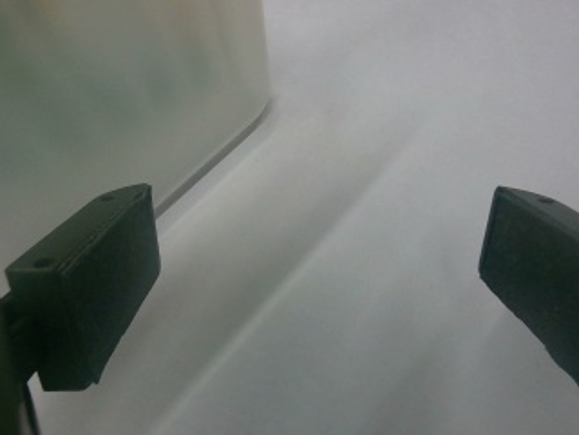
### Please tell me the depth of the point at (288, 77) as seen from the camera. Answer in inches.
Around 7.3 in.

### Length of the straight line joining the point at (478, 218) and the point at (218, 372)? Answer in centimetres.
Somewhere around 10.0 cm.

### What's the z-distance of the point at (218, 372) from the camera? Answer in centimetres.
Around 12.0 cm.

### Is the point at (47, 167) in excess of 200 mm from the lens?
No

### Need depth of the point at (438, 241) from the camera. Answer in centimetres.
It's about 13.1 cm away.

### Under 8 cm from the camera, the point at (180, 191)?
No

